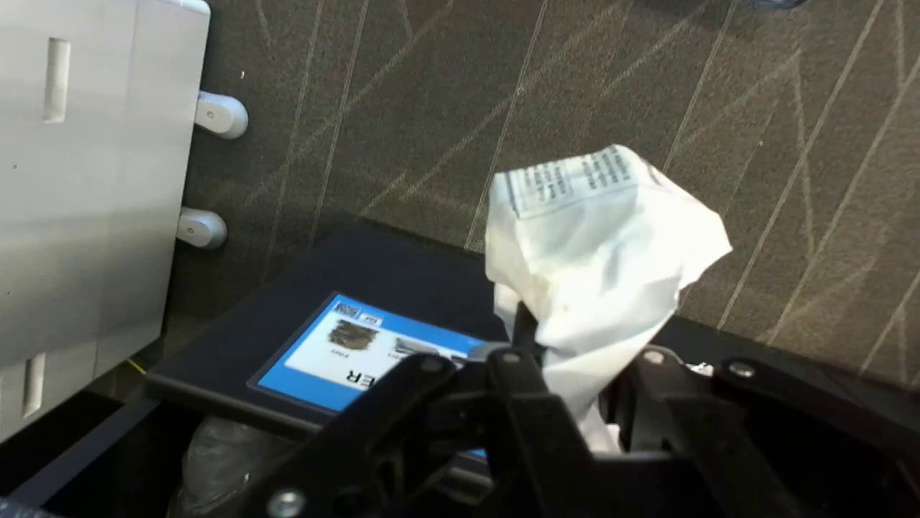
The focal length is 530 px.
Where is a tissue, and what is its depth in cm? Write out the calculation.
Pixel: (589, 252)
Edge pixels: (486, 227), (662, 326)
Apparent span = √((662 − 486)² + (326 − 227)²) = 202 px
Physical span ≈ 5.2 cm
Distance = focal length × physical span ÷ apparent span = 530 × 5.2 ÷ 202 = 13.6 cm
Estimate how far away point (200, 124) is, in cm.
106.5
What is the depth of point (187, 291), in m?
1.21
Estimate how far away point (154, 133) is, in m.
0.94
